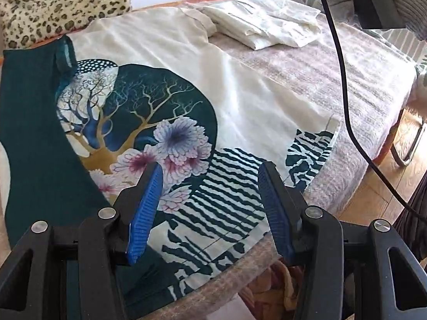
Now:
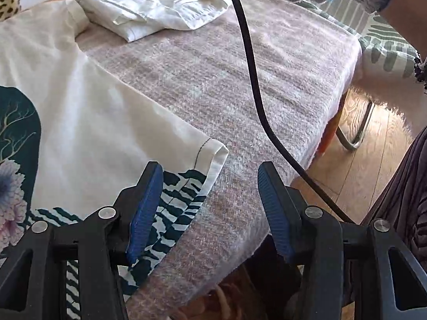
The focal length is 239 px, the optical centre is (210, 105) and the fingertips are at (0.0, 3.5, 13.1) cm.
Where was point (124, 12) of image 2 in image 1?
[252, 27]
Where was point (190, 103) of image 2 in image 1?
[311, 95]
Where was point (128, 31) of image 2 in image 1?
[254, 42]
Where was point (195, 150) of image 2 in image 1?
[327, 118]
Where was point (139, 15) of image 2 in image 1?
[263, 31]
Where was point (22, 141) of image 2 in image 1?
[191, 106]
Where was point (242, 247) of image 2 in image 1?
[351, 182]
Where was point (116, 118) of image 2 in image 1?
[267, 99]
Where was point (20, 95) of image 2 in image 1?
[174, 75]
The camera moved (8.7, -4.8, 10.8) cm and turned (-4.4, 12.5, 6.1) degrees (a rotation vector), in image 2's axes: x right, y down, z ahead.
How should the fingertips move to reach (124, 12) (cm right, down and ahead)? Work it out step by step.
Match in image 1: (252, 27)
Lens distortion: too large to triangulate
Depth ≈ 29.6 cm
Right of the camera ≈ -11.8 cm
Down from the camera ≈ -12.7 cm
From the fingertips = (right, down, depth) - fingertips = (-11.8, -12.7, 29.6) - (0.0, 3.5, 13.1) = (-11.8, -16.2, 16.5) cm
Would the fingertips close on that exact spot? no
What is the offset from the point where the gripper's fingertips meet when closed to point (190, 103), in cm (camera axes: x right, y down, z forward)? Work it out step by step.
Match in image 1: (311, 95)
Lens distortion: too large to triangulate
Depth ≈ 22.8 cm
Right of the camera = (x - centre x) × depth / focal length = (190 - 210) × 22.8 / 239 = -1.9 cm
Down from the camera = (y - centre y) × depth / focal length = (103 - 105) × 22.8 / 239 = -0.2 cm
From the fingertips = (right, down, depth) - fingertips = (-1.9, -0.2, 22.8) - (0.0, 3.5, 13.1) = (-1.9, -3.7, 9.7) cm
Would the fingertips close on that exact spot? no
